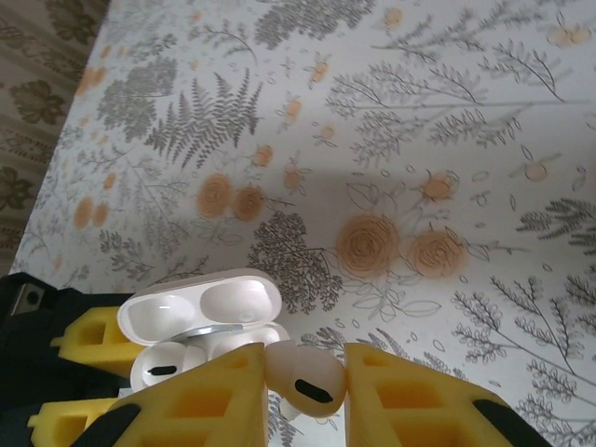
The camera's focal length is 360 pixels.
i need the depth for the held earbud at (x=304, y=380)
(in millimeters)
81mm
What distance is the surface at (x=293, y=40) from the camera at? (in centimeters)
30.5cm
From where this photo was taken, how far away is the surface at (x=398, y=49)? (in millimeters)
246mm
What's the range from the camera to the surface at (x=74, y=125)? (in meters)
0.502m
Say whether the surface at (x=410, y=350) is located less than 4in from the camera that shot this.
Nope
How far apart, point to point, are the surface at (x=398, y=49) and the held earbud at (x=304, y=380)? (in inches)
9.2in
